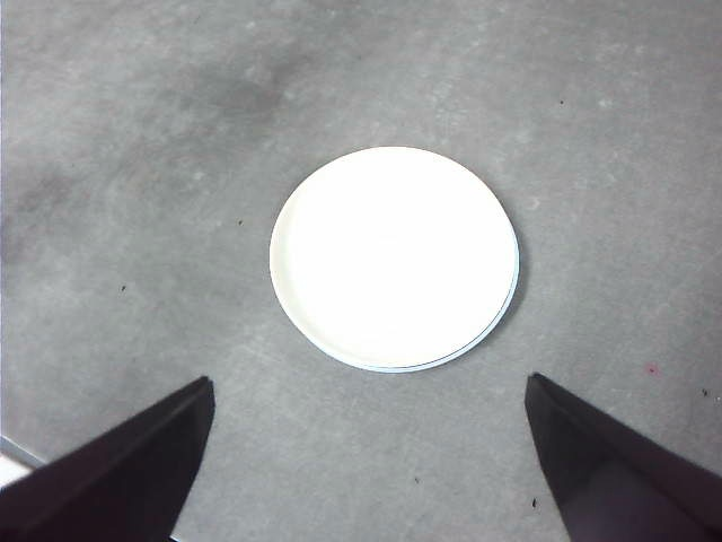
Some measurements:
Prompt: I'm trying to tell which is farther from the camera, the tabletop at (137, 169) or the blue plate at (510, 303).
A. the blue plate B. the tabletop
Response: B.

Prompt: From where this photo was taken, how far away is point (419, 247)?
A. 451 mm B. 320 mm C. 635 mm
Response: A.

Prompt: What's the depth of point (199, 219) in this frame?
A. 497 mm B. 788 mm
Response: A.

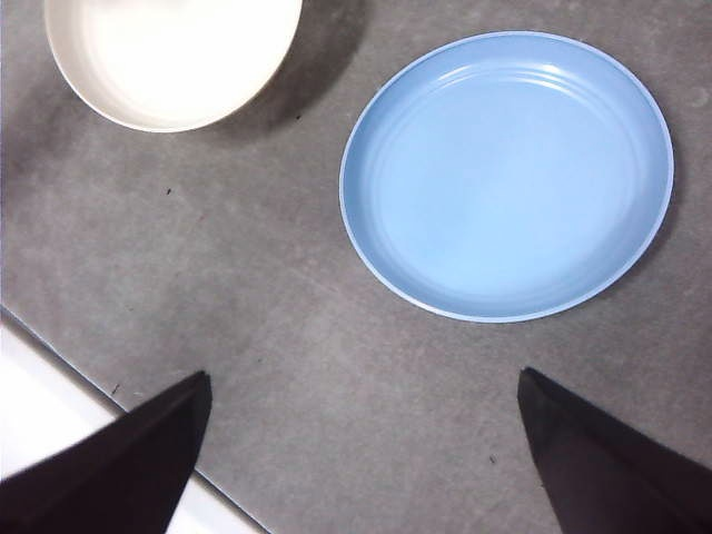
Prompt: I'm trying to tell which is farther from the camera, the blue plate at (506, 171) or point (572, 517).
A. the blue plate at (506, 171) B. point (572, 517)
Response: A.

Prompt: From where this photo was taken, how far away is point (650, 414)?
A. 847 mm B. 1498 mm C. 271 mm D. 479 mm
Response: C.

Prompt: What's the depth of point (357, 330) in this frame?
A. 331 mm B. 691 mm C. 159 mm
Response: A.

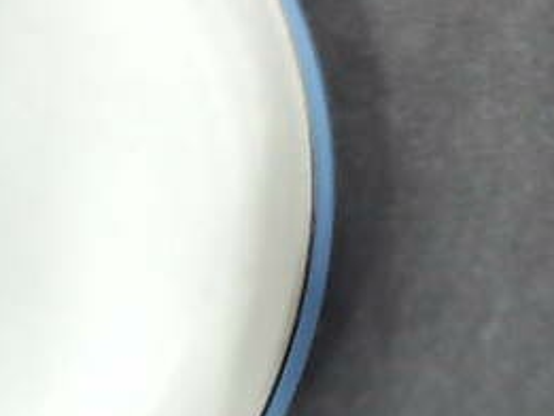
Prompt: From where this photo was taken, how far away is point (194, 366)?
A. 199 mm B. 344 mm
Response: A.

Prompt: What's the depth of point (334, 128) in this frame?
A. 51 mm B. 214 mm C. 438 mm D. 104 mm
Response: B.

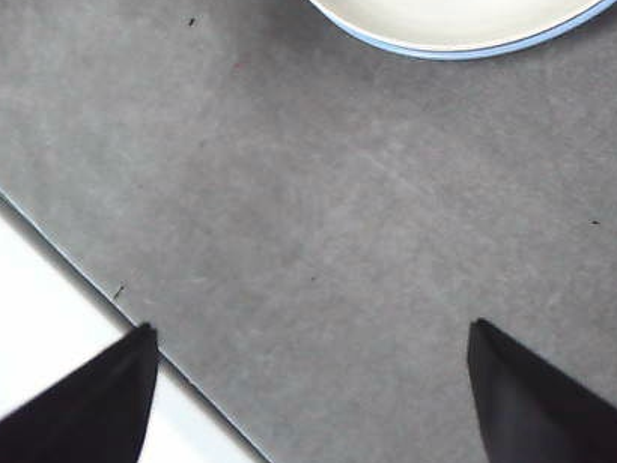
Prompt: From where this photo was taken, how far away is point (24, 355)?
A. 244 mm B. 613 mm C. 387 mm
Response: C.

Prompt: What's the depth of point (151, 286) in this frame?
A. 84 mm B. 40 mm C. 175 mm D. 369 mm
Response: D.

